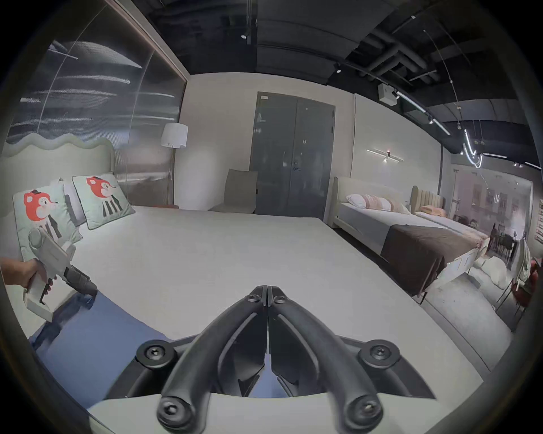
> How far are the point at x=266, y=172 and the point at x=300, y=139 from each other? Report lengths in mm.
I get 843 millimeters.
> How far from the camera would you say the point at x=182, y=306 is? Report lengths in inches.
12.0 inches or so.
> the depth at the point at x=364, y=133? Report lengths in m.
2.557 meters.
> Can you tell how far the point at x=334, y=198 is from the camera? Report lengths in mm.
Somewhere near 2764 millimeters.
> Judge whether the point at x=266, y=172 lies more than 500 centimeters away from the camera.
Nope
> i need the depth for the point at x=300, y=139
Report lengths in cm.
Somewhere near 254.7 centimeters.
